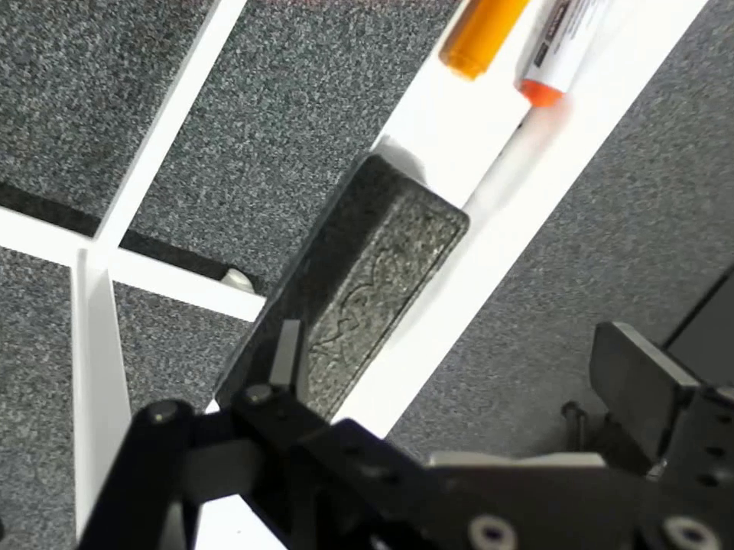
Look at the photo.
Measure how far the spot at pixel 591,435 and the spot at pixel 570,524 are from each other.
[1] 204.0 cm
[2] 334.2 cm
[1]

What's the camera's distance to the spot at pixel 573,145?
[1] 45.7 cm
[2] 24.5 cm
[2]

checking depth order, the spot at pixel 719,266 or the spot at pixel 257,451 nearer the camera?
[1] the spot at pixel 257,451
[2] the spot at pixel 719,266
[1]

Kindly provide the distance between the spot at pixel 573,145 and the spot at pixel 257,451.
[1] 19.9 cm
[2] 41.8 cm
[1]

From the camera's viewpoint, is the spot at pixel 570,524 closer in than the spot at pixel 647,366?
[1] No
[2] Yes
[2]

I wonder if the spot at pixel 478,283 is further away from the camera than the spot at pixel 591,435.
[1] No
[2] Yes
[1]

